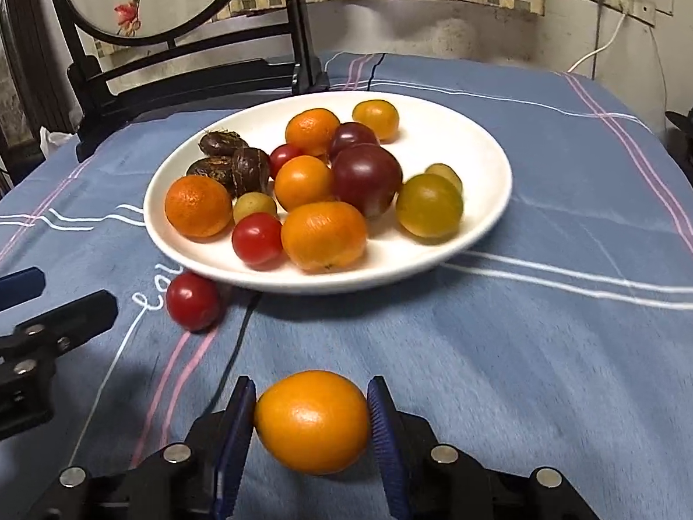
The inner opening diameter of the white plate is 0.247 meters.
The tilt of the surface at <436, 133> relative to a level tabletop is 38°.
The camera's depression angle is 45°.
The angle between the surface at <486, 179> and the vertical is 42°.
